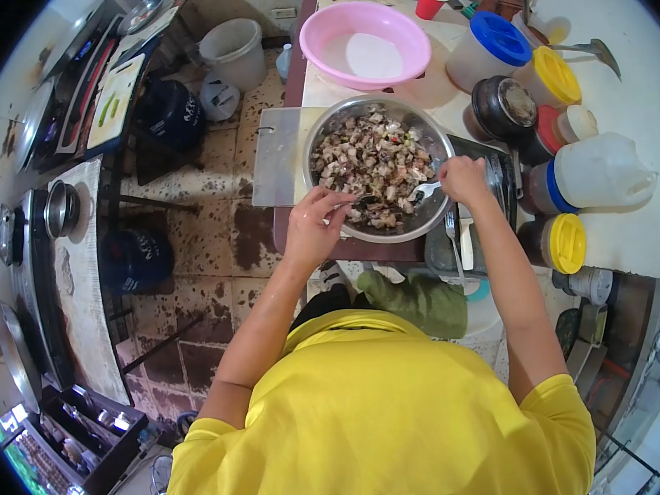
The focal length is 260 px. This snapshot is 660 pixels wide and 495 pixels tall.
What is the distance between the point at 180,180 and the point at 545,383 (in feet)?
5.342

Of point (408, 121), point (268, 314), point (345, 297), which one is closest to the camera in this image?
point (268, 314)

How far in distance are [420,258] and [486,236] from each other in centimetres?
24.2

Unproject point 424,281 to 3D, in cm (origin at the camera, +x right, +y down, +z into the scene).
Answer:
(24.7, 8.8, 62.8)

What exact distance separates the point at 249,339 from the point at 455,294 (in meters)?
0.486

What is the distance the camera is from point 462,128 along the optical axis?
21.40 inches

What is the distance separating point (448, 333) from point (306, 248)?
33.5 centimetres

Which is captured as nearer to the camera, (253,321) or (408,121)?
(253,321)

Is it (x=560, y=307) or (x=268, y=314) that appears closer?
(x=268, y=314)

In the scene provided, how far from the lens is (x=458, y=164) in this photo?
0.349 metres

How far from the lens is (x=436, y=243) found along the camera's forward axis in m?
0.553

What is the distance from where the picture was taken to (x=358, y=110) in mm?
504

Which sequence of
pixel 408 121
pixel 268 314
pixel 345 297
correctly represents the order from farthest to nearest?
pixel 345 297, pixel 408 121, pixel 268 314

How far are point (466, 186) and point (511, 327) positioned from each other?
8.49 inches

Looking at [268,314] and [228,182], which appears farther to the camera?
[228,182]

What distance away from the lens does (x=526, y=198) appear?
503mm

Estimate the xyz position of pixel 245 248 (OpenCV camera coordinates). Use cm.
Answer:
(-43.8, 0.1, 127.9)

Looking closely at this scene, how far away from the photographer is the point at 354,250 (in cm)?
54.5

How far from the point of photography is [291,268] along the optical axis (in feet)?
1.074

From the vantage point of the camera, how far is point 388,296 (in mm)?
498

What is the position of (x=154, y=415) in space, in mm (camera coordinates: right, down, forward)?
(-1428, 1297, 1319)

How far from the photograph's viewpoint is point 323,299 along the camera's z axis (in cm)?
117.0

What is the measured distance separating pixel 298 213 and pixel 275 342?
172mm
